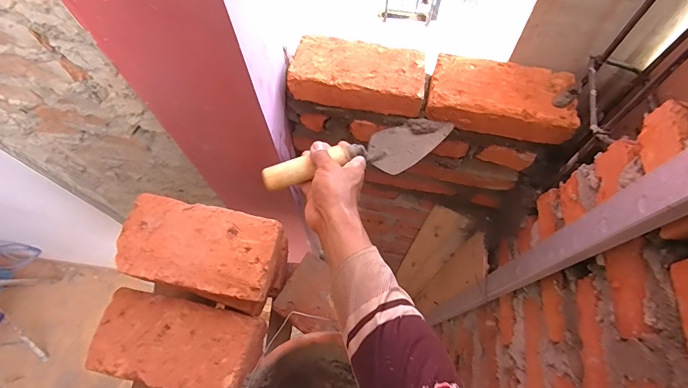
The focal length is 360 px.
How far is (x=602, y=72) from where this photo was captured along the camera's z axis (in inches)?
20.35

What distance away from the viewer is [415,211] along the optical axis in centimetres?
85.1

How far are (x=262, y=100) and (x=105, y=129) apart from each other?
0.38 meters

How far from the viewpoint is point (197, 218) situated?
0.46 m

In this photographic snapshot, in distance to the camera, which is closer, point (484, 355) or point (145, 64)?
point (145, 64)

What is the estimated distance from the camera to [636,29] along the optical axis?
0.46 meters

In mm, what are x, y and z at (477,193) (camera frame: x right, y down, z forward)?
(255, -1, 684)

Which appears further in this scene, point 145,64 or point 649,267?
point 145,64

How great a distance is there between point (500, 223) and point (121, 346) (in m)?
0.63

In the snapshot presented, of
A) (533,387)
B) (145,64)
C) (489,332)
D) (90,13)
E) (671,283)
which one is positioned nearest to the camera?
(671,283)

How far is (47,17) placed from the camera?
16.57 inches

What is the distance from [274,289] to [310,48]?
1.251 feet

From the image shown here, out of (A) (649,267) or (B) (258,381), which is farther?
(B) (258,381)

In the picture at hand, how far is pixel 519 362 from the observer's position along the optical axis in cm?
54.8

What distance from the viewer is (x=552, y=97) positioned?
1.631 feet

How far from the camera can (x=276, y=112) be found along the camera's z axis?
54.0cm

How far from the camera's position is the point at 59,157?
818 millimetres

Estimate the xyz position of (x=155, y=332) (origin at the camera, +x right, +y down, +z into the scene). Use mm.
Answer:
(-239, 175, 458)

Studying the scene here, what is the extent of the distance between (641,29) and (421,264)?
0.86 m

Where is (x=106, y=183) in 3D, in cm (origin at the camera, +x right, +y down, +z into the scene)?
(-64.5, -2.8, 98.2)

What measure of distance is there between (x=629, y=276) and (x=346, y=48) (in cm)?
45.0

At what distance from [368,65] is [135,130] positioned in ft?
1.43

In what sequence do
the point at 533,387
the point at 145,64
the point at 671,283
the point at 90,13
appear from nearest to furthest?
the point at 671,283 < the point at 90,13 < the point at 145,64 < the point at 533,387
